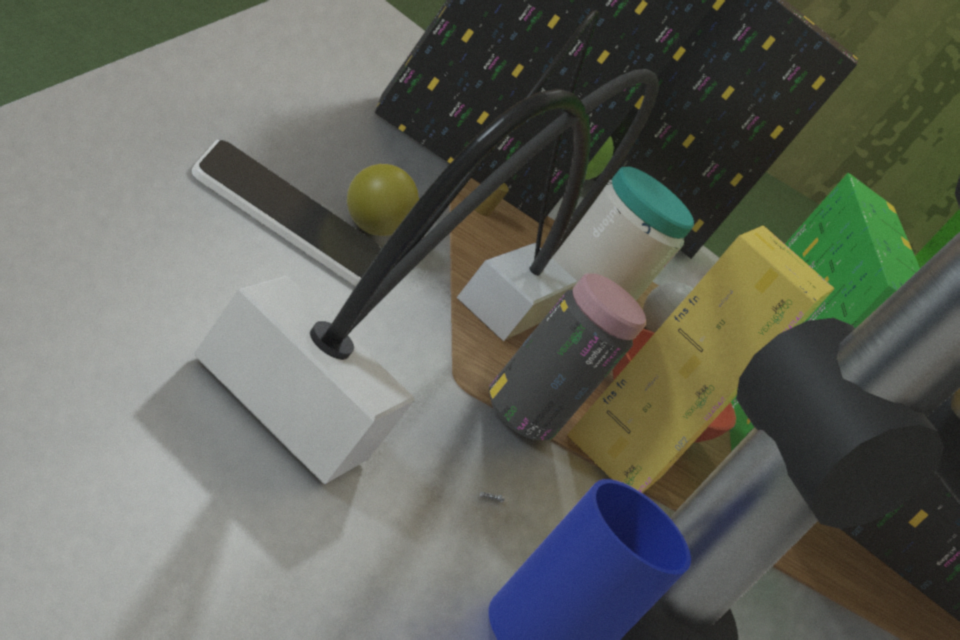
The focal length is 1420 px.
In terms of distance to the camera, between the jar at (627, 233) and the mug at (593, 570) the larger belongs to the jar.
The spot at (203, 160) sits 103.0 cm from the camera.
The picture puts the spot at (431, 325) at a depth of 106.9 cm.
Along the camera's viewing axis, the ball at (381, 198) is 109.0 cm out.
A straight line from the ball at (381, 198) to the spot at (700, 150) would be 56.6 cm long.
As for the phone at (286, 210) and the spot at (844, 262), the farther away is the spot at (844, 262).
